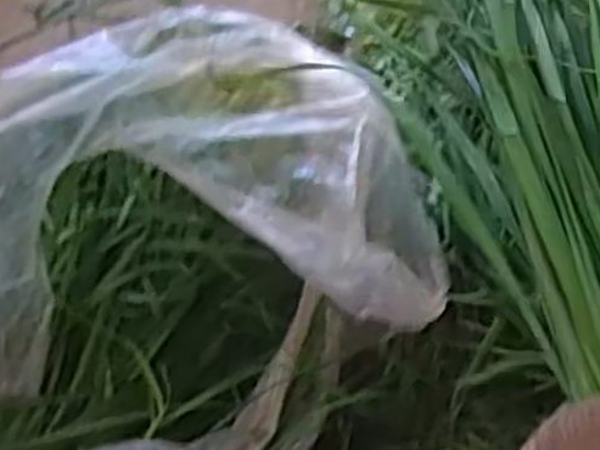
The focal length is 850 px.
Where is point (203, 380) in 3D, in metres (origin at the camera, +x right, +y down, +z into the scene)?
(-0.078, 0.138, 0.801)

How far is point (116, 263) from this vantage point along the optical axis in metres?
0.800

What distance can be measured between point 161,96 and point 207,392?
259 millimetres

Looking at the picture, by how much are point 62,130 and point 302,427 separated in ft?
0.983

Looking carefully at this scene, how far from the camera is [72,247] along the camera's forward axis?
0.807m

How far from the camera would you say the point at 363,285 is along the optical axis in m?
0.691

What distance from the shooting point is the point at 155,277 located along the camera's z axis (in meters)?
0.789

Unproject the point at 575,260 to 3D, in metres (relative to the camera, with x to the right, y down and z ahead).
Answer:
(0.105, 0.014, 0.315)

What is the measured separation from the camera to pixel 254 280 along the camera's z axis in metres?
0.769

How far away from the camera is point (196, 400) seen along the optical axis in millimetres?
799

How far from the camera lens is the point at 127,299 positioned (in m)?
0.799

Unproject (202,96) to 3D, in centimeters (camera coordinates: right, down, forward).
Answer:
(-7.3, -10.5, 75.3)

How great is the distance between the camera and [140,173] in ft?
2.570

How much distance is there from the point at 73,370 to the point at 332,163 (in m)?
0.309

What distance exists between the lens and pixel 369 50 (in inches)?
42.24

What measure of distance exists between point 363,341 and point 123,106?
275 millimetres

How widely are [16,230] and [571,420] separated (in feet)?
1.810
